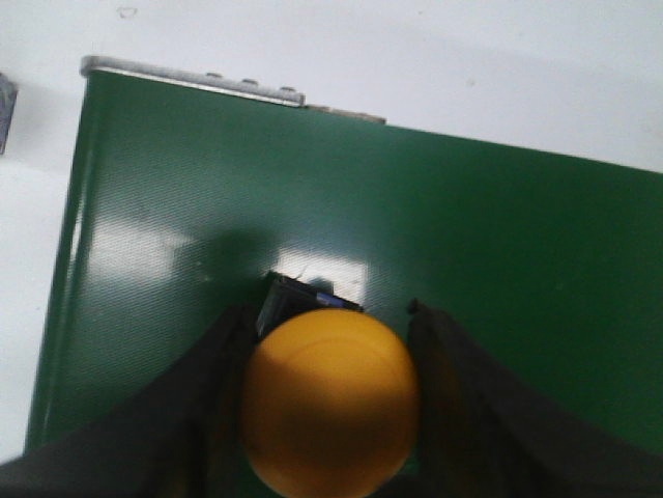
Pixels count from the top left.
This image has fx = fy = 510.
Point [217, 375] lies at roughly nine centimetres from the camera.
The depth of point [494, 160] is twenty centimetres.
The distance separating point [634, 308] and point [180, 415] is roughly twenty centimetres.
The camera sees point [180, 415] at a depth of seven centimetres.
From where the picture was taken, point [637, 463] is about six centimetres away.
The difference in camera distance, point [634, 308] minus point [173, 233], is three centimetres.
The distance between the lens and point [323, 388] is eleven centimetres.
